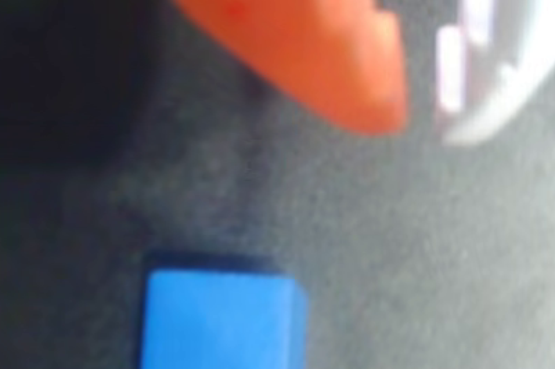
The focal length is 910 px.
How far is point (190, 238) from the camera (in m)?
0.23
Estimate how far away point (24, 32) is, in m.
0.25
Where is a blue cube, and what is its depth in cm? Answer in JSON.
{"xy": [222, 347], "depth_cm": 19.5}
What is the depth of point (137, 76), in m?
0.24
